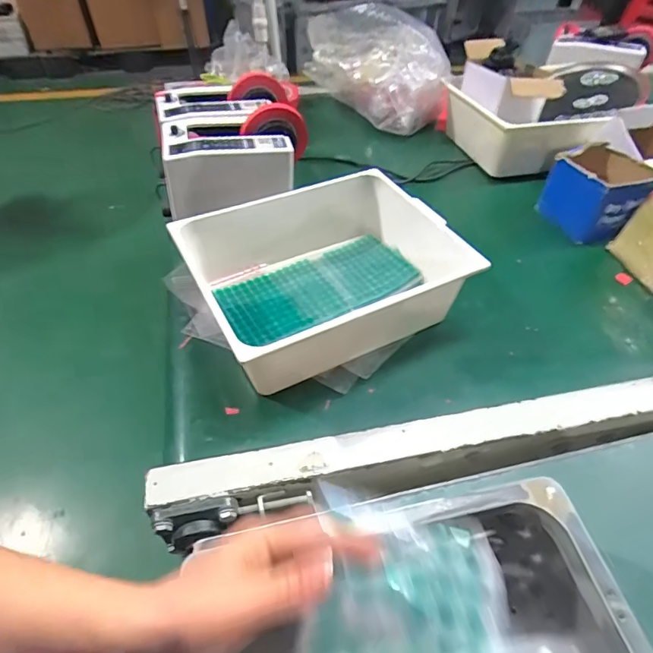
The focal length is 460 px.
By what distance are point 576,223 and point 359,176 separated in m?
0.411

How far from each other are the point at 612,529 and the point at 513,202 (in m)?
0.648

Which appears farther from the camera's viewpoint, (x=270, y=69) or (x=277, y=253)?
(x=270, y=69)

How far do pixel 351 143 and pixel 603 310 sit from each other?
0.660 metres

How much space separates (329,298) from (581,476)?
0.405m

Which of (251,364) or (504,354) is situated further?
(504,354)

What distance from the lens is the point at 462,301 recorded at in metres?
0.712

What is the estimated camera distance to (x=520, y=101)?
97.5 cm

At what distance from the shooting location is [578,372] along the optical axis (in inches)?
25.25

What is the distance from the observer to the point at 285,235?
775 millimetres

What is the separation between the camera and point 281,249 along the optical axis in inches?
31.09

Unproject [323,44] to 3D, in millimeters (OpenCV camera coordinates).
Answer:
(-7, -740, 1211)

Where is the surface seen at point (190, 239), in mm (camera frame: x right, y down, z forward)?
(-205, -131, 694)

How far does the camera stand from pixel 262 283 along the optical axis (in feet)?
2.361

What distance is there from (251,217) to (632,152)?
2.346ft

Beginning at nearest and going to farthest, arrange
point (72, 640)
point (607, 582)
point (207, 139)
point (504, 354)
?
point (72, 640), point (607, 582), point (504, 354), point (207, 139)

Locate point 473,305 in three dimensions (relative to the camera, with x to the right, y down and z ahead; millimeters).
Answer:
(226, -32, 711)

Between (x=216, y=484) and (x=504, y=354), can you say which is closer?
(x=216, y=484)

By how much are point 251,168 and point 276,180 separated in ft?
0.196

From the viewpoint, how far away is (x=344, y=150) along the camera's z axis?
3.564ft

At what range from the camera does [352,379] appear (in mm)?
619

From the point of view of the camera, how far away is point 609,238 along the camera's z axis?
0.832 meters

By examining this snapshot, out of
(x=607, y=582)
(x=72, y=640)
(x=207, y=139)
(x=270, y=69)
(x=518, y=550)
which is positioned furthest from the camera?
(x=270, y=69)
